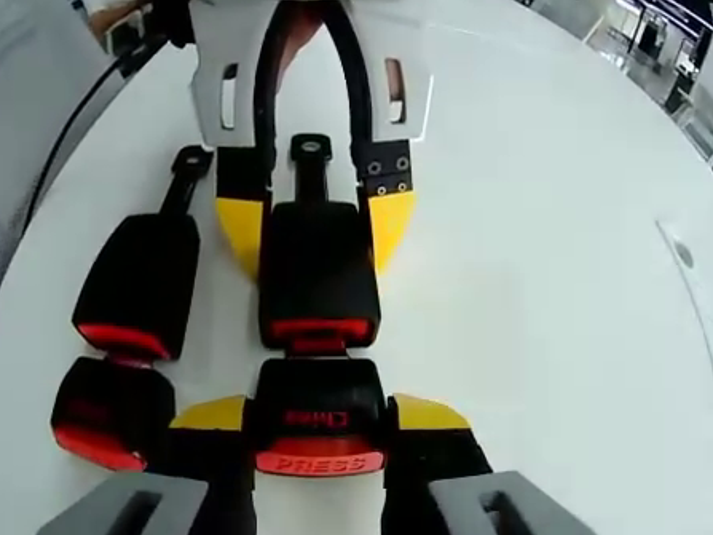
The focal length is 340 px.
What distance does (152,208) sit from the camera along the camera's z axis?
0.189 m

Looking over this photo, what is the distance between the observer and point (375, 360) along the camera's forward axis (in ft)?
0.514

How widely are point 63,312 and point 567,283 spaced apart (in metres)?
0.318

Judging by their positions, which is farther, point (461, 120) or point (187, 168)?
point (461, 120)

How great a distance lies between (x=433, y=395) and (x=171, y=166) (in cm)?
21.4

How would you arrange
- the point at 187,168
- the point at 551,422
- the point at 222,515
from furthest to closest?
the point at 187,168, the point at 551,422, the point at 222,515

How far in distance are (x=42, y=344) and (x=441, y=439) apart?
7.93 inches

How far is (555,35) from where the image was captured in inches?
27.58

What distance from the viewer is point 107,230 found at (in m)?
0.174

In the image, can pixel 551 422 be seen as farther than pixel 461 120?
No

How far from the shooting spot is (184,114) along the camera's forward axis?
25.4 centimetres

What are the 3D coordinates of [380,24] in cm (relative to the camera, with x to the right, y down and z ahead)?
(1.2, -8.8, 10.1)

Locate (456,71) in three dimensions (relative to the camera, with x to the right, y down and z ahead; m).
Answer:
(0.135, -0.242, 0.363)

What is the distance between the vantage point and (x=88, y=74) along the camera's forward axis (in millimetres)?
239

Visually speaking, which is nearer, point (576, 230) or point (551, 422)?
point (551, 422)

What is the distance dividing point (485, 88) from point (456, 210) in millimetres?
234

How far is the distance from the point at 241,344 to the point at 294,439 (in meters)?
0.058

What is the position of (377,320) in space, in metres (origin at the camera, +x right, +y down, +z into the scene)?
(0.009, 0.022, 0.139)

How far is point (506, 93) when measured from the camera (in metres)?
0.352

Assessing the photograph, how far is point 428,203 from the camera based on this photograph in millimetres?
222

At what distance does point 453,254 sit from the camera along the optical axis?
0.655 feet

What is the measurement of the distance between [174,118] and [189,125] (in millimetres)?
23

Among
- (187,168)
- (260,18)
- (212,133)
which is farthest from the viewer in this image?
(187,168)
